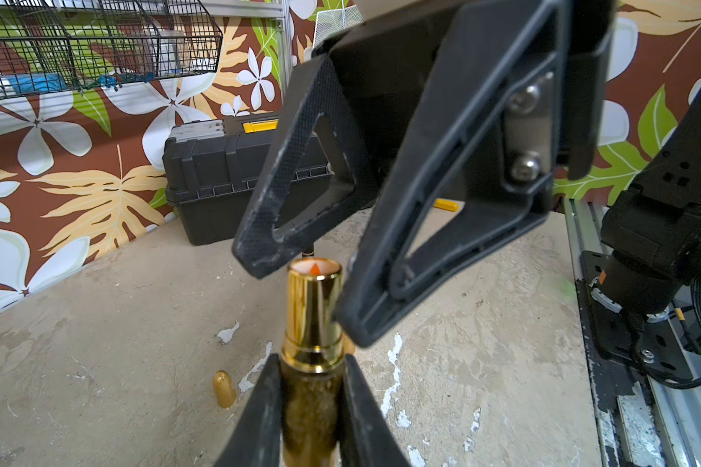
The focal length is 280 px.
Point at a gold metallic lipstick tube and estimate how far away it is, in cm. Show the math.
Position in the image: (312, 357)
Endpoints: (280, 362), (342, 362)
Size in pixels = 342 - 280 = 62 px
Actual size: about 1.7 cm
Depth = focal length * actual size / size in pixels = 280 * 1.7 / 62 = 7.7 cm
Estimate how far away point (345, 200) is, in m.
0.125
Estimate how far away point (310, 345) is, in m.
0.076
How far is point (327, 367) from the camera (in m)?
0.077
